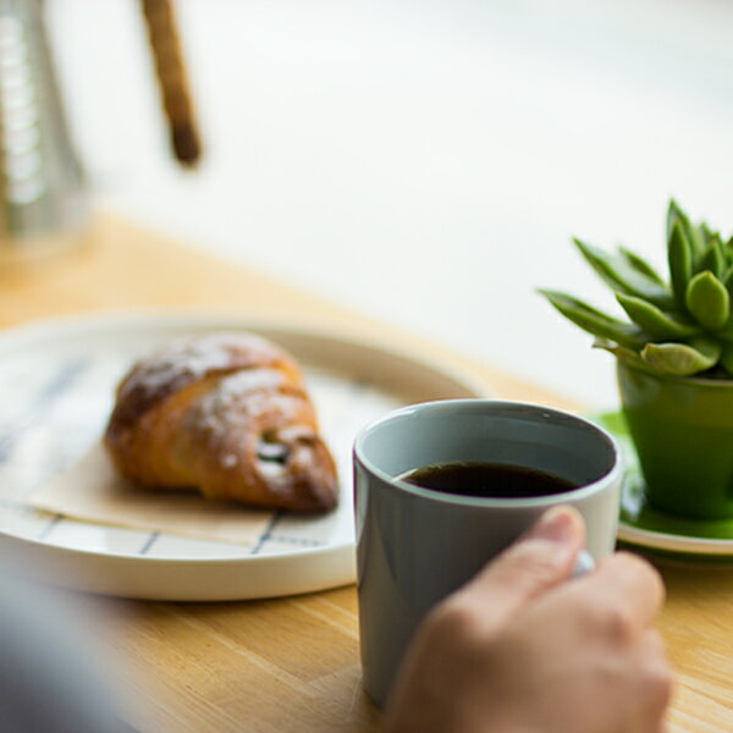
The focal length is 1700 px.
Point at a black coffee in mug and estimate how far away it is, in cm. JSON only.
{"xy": [488, 480], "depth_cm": 56.2}
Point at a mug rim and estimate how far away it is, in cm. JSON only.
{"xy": [488, 500], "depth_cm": 50.9}
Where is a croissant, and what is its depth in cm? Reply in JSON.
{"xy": [224, 425], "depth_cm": 71.6}
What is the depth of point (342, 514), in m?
0.690
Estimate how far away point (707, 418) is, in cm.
62.6
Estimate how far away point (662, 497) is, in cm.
66.0
